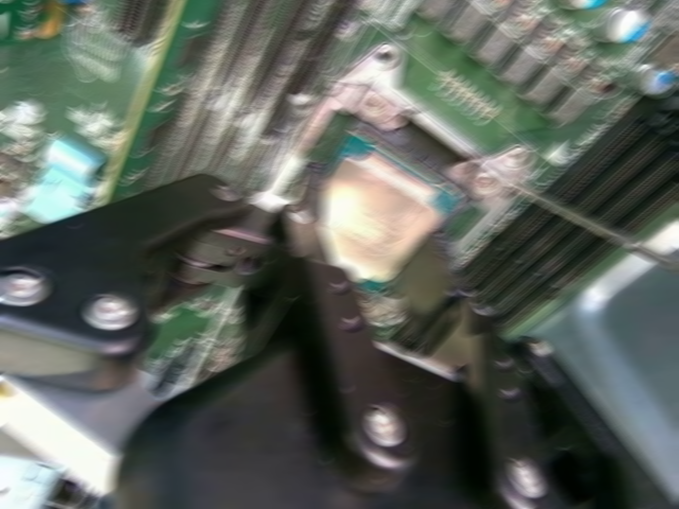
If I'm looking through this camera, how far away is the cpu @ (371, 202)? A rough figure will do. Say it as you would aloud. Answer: fourteen centimetres
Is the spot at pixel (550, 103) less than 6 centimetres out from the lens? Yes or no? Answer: no
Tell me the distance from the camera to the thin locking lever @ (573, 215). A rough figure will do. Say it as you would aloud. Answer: twelve centimetres
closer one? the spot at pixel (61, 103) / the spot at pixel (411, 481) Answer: the spot at pixel (411, 481)
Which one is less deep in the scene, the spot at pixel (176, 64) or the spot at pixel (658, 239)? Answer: the spot at pixel (176, 64)
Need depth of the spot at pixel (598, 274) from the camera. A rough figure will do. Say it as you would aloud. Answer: seventeen centimetres
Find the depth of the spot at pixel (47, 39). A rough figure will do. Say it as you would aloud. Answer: thirteen centimetres
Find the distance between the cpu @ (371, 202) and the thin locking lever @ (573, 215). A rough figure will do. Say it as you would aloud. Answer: six centimetres
